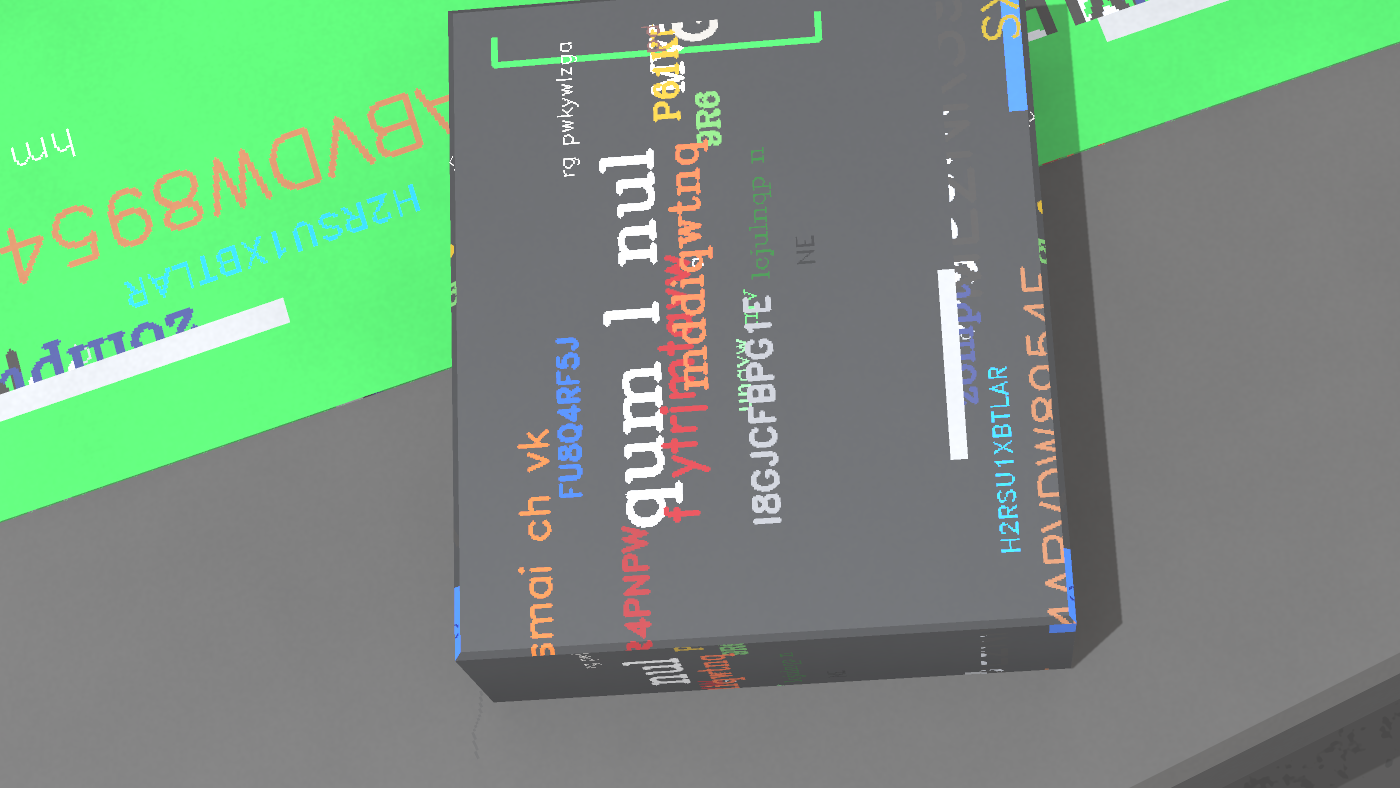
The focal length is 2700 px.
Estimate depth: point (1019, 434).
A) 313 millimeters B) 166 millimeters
A
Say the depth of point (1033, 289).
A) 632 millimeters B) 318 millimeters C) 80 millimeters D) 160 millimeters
B
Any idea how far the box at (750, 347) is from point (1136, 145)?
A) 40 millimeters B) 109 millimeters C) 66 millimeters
C
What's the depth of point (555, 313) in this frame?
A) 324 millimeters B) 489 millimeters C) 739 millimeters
A
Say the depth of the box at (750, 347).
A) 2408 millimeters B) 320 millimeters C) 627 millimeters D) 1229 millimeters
B
